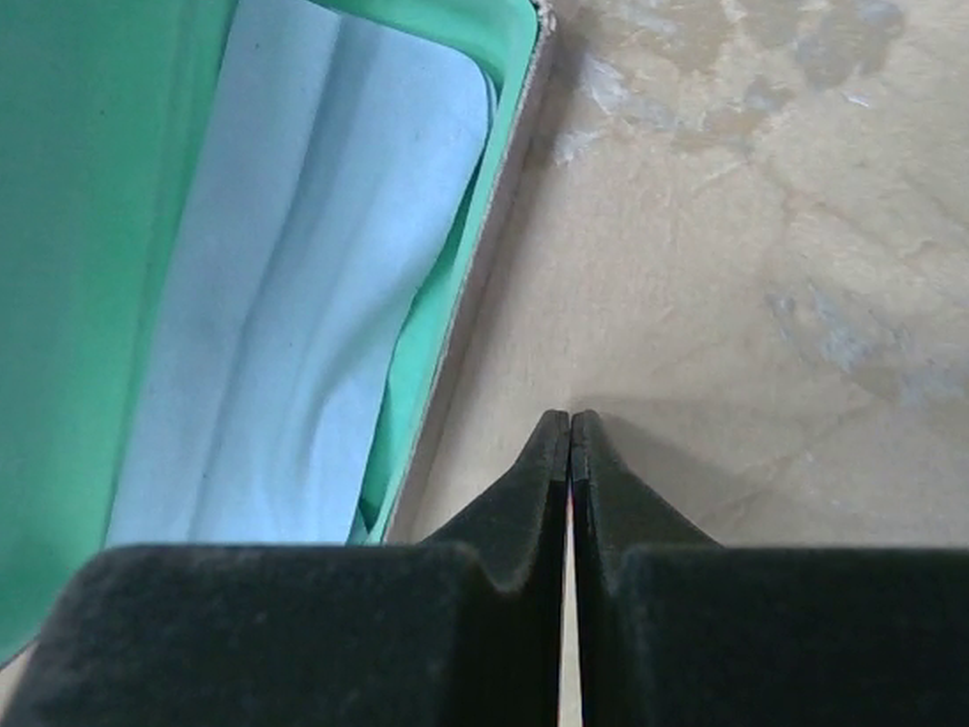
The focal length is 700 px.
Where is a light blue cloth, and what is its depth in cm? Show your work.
Position in the image: (349, 126)
Opposite edges: (172, 259), (403, 320)
Size in the image = sqrt((403 - 172)^2 + (320 - 259)^2) = 239 px
Actual size ≈ 4.7 cm
Depth = focal length * actual size / size in the image = 700 * 4.7 / 239 = 13.8 cm
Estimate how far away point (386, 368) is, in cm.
15.8
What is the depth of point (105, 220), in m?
0.130
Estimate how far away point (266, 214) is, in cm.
13.9
